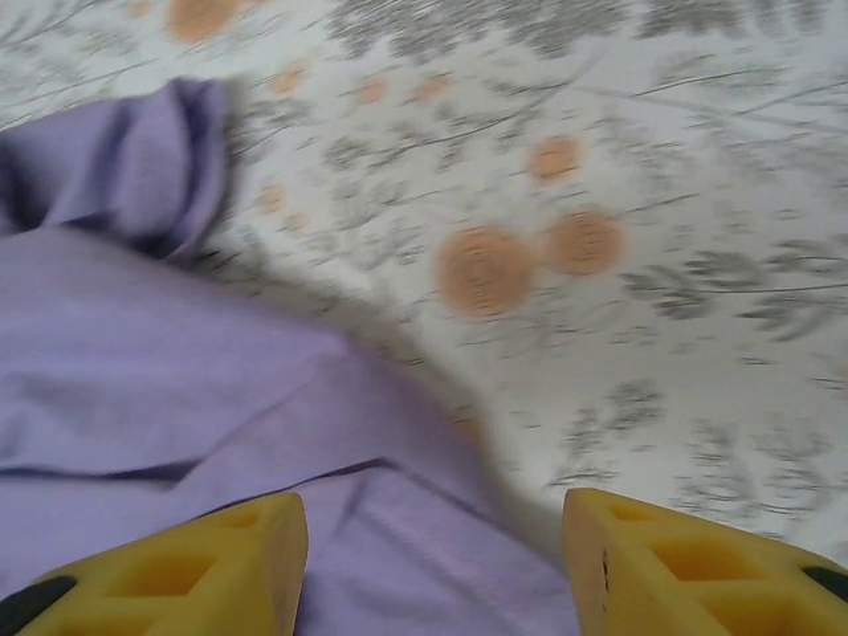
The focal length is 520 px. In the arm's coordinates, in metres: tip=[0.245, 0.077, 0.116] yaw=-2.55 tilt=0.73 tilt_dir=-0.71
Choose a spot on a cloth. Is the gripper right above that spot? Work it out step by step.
Cloth: pixel (163, 396)
Going straight down, the gripper lands at: (495, 483)
Offset right in the image ≈ -0.126 m
Offset up in the image ≈ 0.034 m
Image right, in the arm's axes = (cos(yaw), sin(yaw)) = (cos(-2.55), sin(-2.55)) = (-0.830, -0.558)
Image up, in the arm's axes = (-sin(yaw), cos(yaw)) = (0.558, -0.830)
Move = offset right × image right + offset up × image up = -0.126 × (-0.830, -0.558) + 0.034 × (0.558, -0.830) = (0.124, 0.042) m
Goal = tip + move = (0.245, 0.077) + (0.124, 0.042) = (0.369, 0.119) m
Length of the move = √(0.124² + 0.042²) = 0.131 m
Lined up (within 0.02 m)? 0.131 ≥ 0.02, so no
